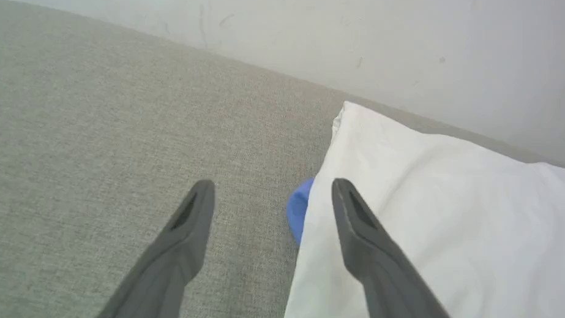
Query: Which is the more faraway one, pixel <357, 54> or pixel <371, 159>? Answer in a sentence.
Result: The more distant is pixel <357, 54>.
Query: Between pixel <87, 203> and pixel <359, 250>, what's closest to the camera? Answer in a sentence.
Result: The closer one is pixel <359, 250>.
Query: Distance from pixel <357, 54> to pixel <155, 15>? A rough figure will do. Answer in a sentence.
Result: It comes to 35 cm.
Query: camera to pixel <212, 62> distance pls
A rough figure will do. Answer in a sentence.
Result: I'd estimate 33 cm.
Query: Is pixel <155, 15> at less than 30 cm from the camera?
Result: nope
